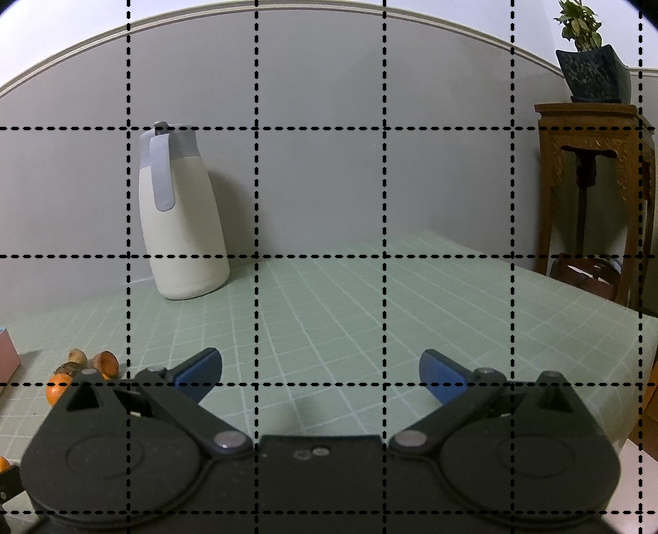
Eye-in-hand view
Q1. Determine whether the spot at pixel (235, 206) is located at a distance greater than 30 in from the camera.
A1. No

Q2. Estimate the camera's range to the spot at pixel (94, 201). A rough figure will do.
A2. 18 in

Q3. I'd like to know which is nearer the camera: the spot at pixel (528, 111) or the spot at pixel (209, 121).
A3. The spot at pixel (209, 121)

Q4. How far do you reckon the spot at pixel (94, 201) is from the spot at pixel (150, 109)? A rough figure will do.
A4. 8 in

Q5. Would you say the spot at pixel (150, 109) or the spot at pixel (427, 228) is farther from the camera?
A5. The spot at pixel (427, 228)

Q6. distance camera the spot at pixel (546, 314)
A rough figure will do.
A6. 11 in

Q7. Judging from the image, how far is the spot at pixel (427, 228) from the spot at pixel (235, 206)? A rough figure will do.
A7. 17 in

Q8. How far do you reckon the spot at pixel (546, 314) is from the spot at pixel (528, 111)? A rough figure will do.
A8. 31 in

